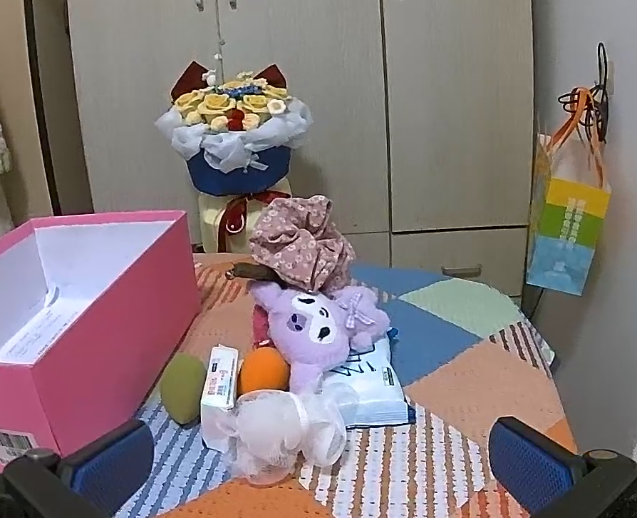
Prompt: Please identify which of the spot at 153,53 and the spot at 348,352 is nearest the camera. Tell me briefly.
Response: The spot at 348,352, I think.

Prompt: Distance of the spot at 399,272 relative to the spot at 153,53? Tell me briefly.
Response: 78.0 cm or so.

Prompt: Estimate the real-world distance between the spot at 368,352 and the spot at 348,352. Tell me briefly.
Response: About 2.2 cm, straight-line.

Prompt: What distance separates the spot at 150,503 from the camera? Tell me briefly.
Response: Close to 30.9 cm.

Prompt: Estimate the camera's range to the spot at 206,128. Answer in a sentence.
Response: The spot at 206,128 sits about 87.9 cm away.

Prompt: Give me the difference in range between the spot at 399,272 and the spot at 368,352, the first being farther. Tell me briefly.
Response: Around 22.9 cm deeper.

